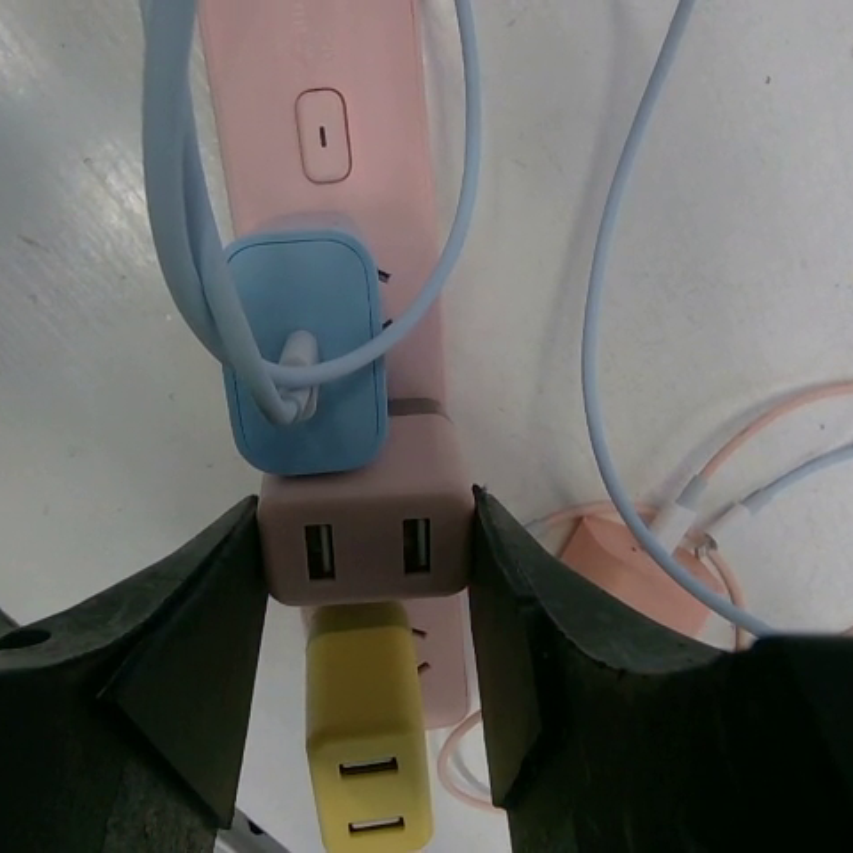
Sweeping your gaze up the frame from its lower edge, which would you notice first, the pink power strip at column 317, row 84 or the yellow adapter? The yellow adapter
If this photo were flipped upside down, would the pink power strip appear below the yellow adapter? Yes
